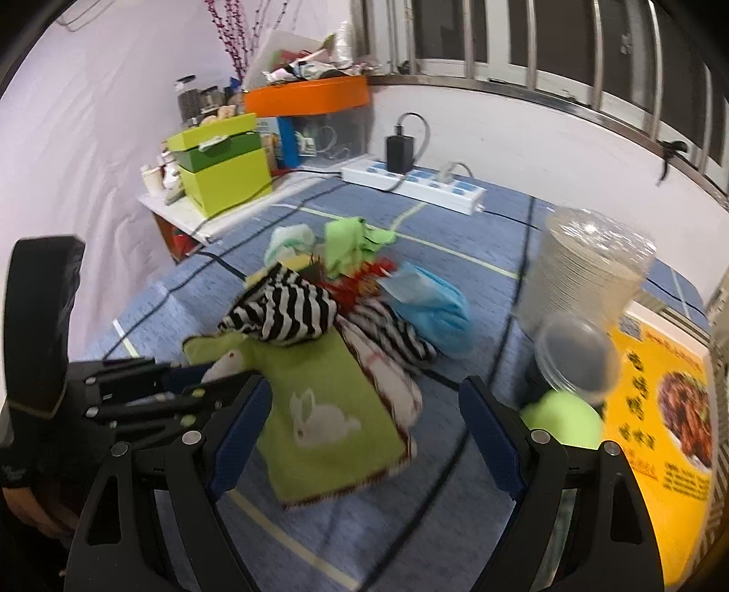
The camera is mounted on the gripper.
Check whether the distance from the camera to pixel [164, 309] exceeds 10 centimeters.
Yep
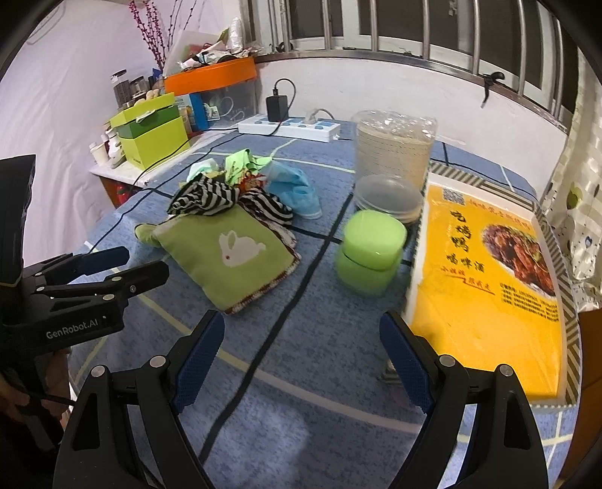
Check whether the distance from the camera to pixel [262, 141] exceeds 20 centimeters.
Yep
